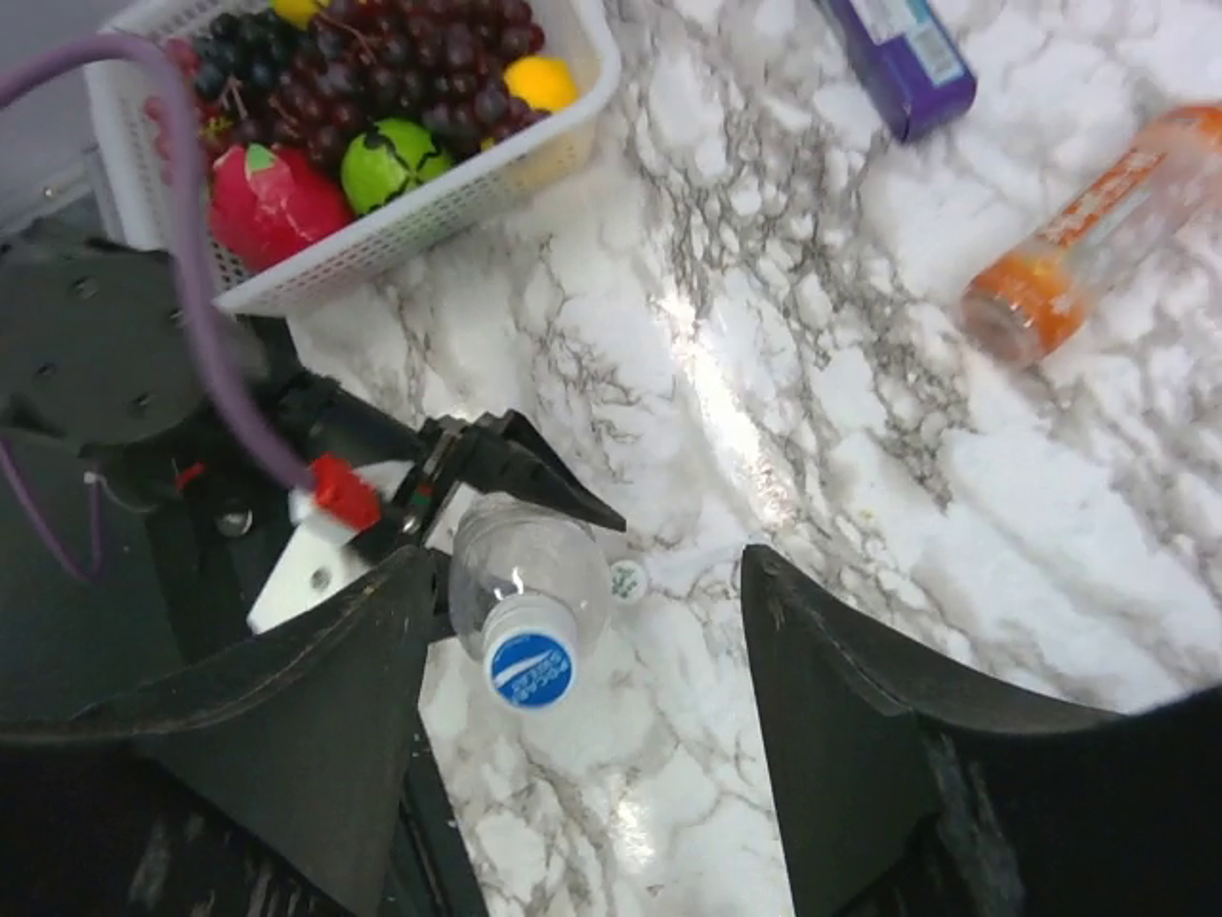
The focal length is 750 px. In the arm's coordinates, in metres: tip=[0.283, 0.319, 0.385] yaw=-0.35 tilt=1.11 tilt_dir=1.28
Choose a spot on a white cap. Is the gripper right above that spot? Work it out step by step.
White cap: pixel (531, 629)
Spot straight below the gripper: (682, 617)
Offset right in the image ≈ -0.030 m
Offset up in the image ≈ -0.011 m
Image right, in the arm's axes = (cos(yaw), sin(yaw)) = (cos(-0.35), sin(-0.35)) = (0.939, -0.343)
Image up, in the arm's axes = (-sin(yaw), cos(yaw)) = (0.343, 0.939)
Move = offset right × image right + offset up × image up = -0.030 × (0.939, -0.343) + (-0.011) × (0.343, 0.939) = (-0.032, 0.000) m
Goal = tip + move = (0.283, 0.319) + (-0.032, 0.000) = (0.251, 0.319) m
Length of the move = √((-0.032)² + 0.000²) = 0.032 m
Lined up (within 0.02 m)? 0.032 ≥ 0.02, so no
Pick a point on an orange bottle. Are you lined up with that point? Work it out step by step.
Orange bottle: pixel (1033, 297)
Spot straight below the gripper: (682, 617)
Offset right in the image ≈ 0.212 m
Offset up in the image ≈ 0.172 m
Image right, in the arm's axes = (cos(yaw), sin(yaw)) = (cos(-0.35), sin(-0.35)) = (0.939, -0.343)
Image up, in the arm's axes = (-sin(yaw), cos(yaw)) = (0.343, 0.939)
Move = offset right × image right + offset up × image up = 0.212 × (0.939, -0.343) + 0.172 × (0.343, 0.939) = (0.258, 0.089) m
Goal = tip + move = (0.283, 0.319) + (0.258, 0.089) = (0.541, 0.408) m
Length of the move = √(0.258² + 0.089²) = 0.273 m
Lined up (within 0.02 m)? 0.273 ≥ 0.02, so no
